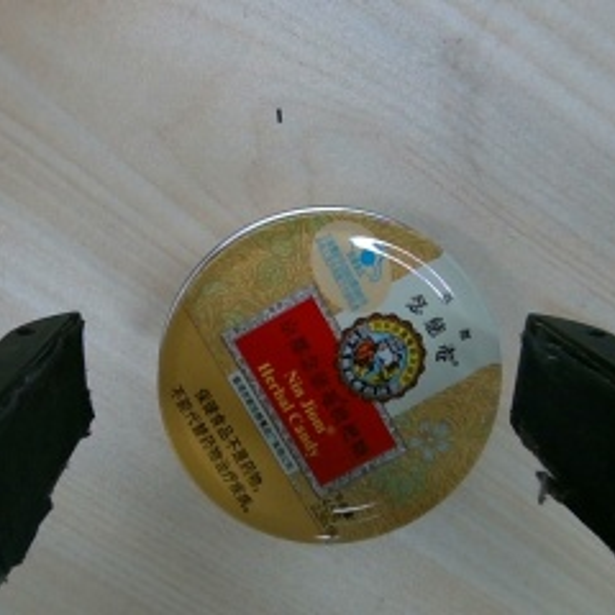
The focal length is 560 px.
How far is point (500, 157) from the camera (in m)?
0.129
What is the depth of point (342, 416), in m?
0.113
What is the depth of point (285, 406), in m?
0.112
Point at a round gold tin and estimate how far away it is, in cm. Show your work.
Position in the image: (329, 372)
Endpoints: (207, 494), (446, 255)
Size in pixels = √((446 − 207)² + (494 − 255)²) = 338 px
True size ≈ 6.8 cm
Depth = focal length × true size ÷ size in pixels = 560 × 6.8 ÷ 338 = 11.3 cm
